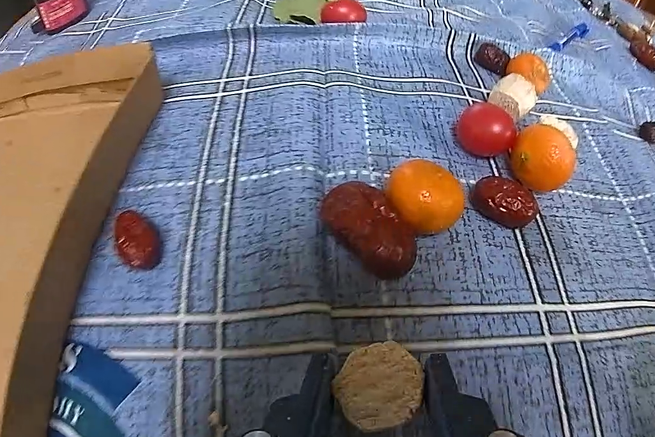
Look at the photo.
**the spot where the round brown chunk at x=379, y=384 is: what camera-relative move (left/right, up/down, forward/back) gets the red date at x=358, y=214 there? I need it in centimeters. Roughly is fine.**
right by 1; down by 5; back by 4

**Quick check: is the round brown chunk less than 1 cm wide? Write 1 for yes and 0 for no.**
0

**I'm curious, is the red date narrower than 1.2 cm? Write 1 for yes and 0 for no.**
0

